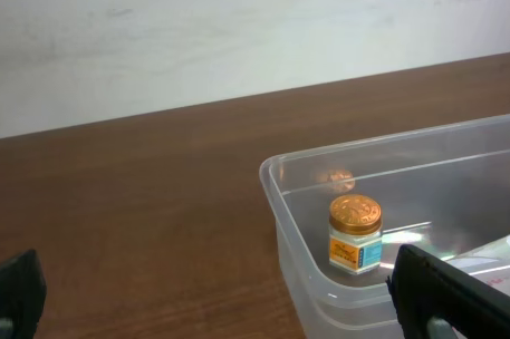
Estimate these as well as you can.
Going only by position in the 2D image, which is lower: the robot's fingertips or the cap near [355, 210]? The robot's fingertips
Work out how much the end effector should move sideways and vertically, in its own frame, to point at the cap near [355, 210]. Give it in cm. Right: 10.5 cm, down: 10.2 cm
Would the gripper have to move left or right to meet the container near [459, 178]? Right
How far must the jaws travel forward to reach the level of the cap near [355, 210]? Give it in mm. 159 mm
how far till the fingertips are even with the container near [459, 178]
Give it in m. 0.198 m
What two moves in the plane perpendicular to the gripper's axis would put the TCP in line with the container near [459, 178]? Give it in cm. Right: 20.9 cm, down: 9.8 cm
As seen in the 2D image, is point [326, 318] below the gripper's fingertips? Yes
